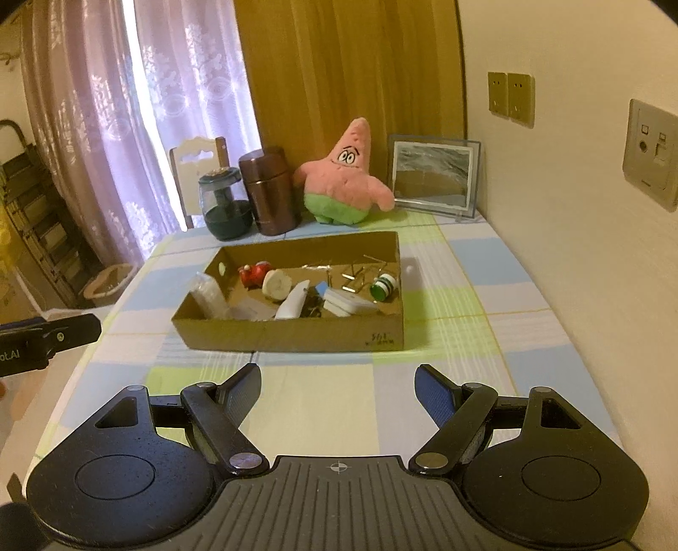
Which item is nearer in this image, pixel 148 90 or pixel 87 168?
pixel 148 90

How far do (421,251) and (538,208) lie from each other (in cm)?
23.4

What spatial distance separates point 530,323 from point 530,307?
0.113 ft

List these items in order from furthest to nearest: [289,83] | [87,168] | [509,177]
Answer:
1. [87,168]
2. [289,83]
3. [509,177]

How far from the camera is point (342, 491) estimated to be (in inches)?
1.92

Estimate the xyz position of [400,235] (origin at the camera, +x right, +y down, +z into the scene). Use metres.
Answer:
(0.126, -0.119, 0.634)

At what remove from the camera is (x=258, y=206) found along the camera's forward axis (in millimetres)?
686

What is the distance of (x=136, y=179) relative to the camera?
1.482m

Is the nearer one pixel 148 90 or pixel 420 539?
pixel 420 539

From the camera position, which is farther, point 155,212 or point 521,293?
point 155,212

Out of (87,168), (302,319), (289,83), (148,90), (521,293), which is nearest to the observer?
(302,319)

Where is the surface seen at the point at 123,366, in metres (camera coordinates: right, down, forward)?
(-0.366, 0.124, 0.440)

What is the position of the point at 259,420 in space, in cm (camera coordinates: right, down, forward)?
(-9.5, 15.1, 35.2)

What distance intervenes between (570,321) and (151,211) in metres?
1.991

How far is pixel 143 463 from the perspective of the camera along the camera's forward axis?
4.9cm

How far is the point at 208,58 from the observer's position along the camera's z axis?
1.130 m

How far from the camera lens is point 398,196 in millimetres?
714

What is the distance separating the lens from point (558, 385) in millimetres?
314

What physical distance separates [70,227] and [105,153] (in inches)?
28.43

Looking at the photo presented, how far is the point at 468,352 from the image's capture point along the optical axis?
15.20 inches

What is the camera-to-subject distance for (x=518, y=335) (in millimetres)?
389

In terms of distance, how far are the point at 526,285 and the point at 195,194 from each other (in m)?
1.425

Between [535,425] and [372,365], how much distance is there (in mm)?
339
